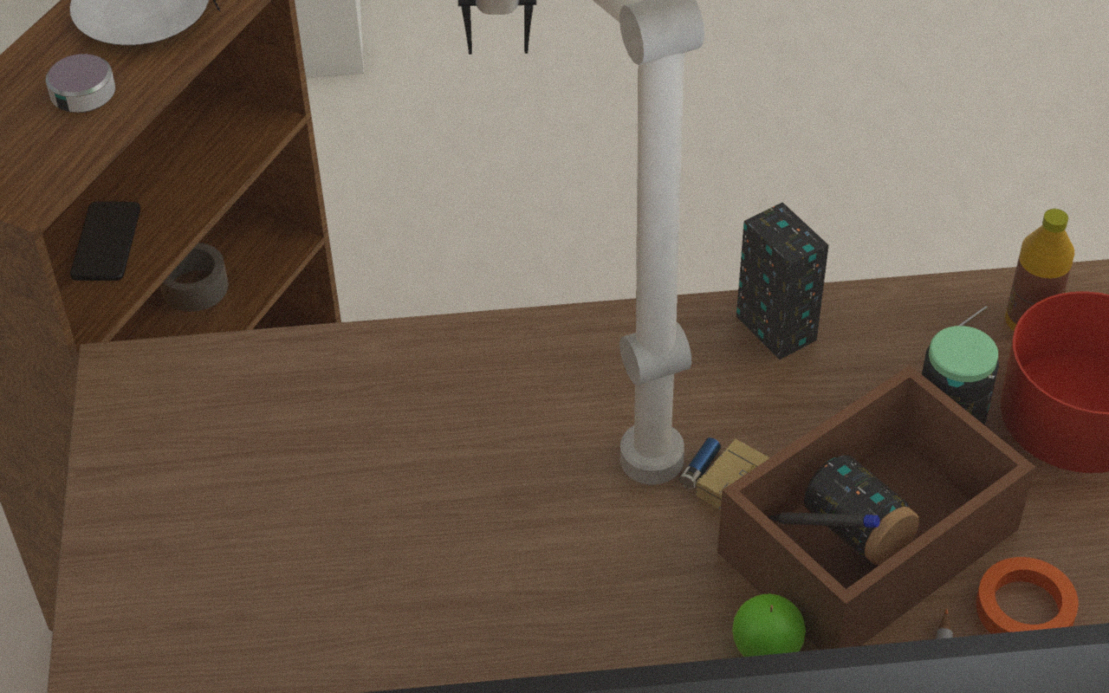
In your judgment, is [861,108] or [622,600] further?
[861,108]

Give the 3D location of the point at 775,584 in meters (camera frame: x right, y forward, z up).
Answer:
(0.251, 2.165, -0.271)

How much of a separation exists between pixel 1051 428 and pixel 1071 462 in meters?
0.06

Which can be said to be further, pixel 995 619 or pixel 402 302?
pixel 402 302

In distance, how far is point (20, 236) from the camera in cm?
234.6

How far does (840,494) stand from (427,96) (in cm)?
213.4

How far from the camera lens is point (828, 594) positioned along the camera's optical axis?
6.799ft

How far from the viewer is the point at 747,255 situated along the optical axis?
2403 mm

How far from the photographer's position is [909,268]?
145.86 inches

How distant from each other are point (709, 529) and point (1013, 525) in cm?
35.7

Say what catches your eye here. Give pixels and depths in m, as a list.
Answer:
- jar (861,497): 2.137 m
- battery (700,463): 2.311 m

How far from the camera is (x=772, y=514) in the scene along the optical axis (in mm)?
2251

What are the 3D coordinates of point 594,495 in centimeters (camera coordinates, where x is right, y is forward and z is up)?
(4.9, 230.7, -18.0)

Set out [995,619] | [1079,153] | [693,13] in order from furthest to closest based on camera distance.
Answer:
[1079,153], [995,619], [693,13]

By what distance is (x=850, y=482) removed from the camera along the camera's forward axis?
2152mm

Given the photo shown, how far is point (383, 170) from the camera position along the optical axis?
12.860ft

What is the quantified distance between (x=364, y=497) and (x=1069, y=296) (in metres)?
0.91

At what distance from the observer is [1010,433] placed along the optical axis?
2.36 metres
